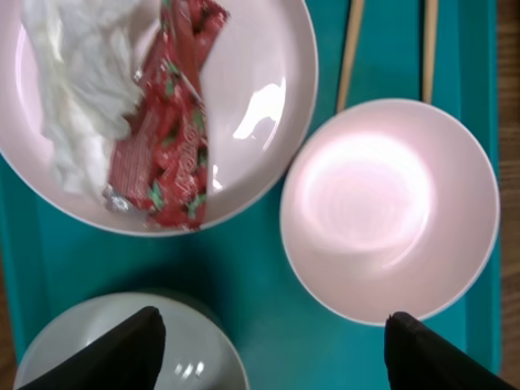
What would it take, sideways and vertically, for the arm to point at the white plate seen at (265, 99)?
7 millimeters left, 31 millimeters up
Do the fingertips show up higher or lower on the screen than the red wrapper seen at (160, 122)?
lower
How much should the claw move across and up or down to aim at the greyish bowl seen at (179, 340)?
59 millimeters left, 100 millimeters down
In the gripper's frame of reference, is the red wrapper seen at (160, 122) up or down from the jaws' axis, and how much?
27 millimeters up
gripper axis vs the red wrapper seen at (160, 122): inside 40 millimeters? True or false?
false
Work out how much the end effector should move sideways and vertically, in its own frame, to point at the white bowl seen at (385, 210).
69 millimeters right, 33 millimeters down
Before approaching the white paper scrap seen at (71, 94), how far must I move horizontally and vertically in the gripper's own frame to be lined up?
109 millimeters left, 40 millimeters up
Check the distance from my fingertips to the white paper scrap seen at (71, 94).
approximately 169 millimeters
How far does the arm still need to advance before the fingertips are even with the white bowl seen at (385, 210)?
approximately 130 millimeters
